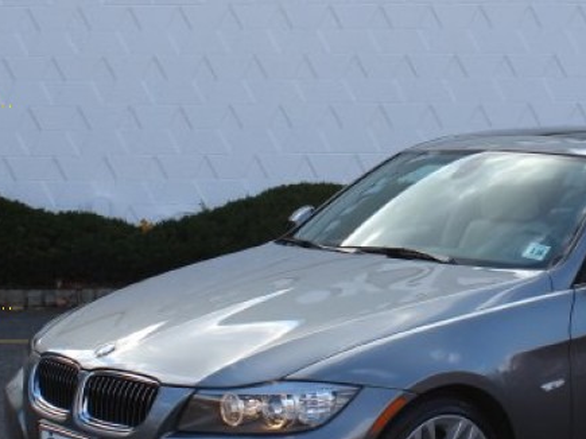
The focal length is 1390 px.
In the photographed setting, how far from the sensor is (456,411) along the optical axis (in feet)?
15.4

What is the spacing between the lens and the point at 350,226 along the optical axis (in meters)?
6.09

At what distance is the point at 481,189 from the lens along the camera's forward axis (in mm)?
5821

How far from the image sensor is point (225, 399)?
447 centimetres

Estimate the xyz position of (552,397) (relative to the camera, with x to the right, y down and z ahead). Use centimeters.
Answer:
(93, 64, 494)

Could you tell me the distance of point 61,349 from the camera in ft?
16.6

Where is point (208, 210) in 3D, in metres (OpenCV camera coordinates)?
(-0.72, -0.08, 11.96)

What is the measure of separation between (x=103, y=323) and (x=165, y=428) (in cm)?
84

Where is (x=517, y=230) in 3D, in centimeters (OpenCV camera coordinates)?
(89, 5, 548)

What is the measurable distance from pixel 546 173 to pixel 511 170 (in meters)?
0.17

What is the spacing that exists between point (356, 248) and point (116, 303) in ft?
3.35

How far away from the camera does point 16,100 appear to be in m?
12.8

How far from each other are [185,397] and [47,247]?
23.3 feet

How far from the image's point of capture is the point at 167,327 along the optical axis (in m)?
4.98

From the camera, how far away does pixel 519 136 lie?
6.27 metres

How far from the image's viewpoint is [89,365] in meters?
4.84
